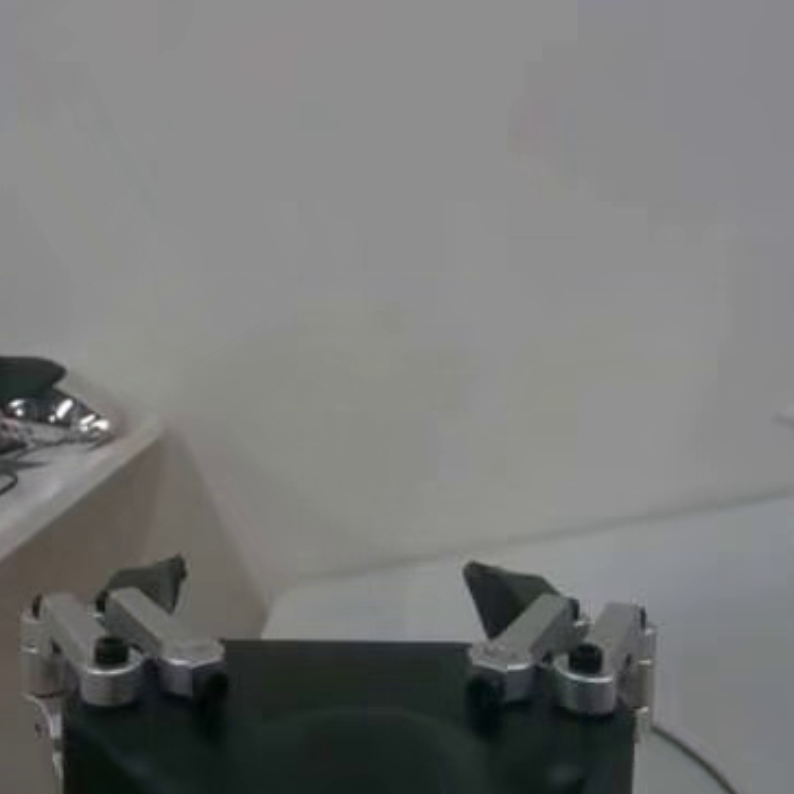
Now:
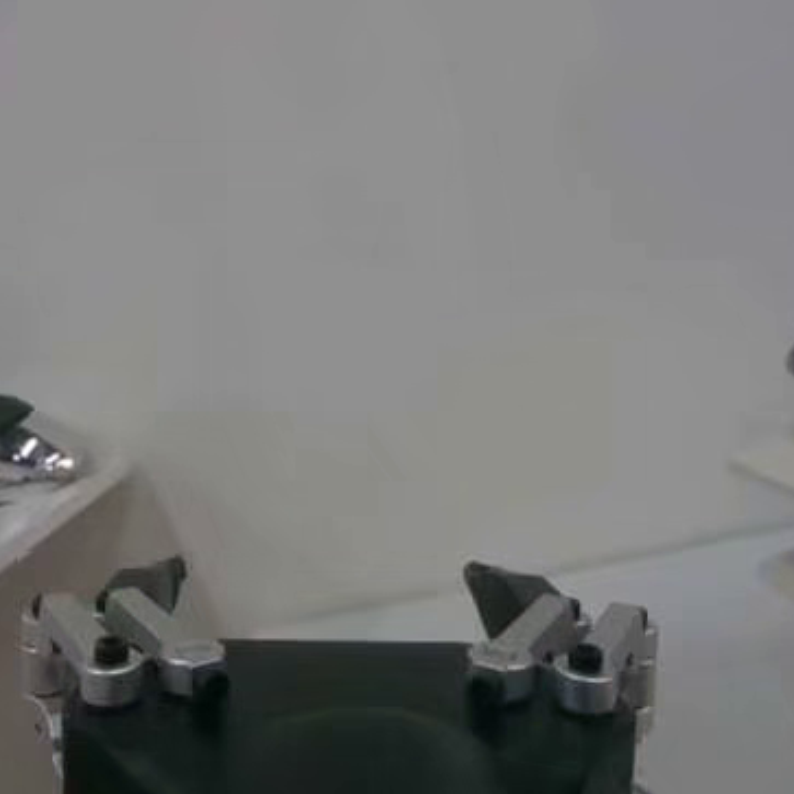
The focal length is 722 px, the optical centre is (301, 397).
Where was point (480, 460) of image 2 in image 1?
[513, 419]
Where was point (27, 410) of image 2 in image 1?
[61, 372]
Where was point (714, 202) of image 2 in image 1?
[759, 152]
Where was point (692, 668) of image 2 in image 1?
[729, 623]
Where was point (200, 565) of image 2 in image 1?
[230, 526]
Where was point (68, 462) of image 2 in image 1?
[103, 423]
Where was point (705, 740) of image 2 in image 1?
[743, 693]
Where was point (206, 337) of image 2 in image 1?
[238, 298]
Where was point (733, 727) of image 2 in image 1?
[772, 681]
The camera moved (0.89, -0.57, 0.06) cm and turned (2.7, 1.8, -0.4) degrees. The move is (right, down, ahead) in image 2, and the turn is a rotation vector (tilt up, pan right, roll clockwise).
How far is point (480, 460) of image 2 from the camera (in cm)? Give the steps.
Match in image 1: (513, 419)
Lens distortion: small
Without the rotation = (513, 419) rotated by (-2.7, -1.8, 0.4) degrees = (489, 454)
Parallax in x = 489 - 480 = 9 px, too small to triangulate
Depth by eye ≈ 69.1 cm
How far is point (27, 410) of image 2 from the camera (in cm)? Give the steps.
Match in image 1: (61, 372)
Lens distortion: small
Without the rotation = (61, 372) rotated by (-2.7, -1.8, 0.4) degrees = (36, 404)
Parallax in x = 36 - 27 = 9 px, too small to triangulate
Depth by eye ≈ 68.6 cm
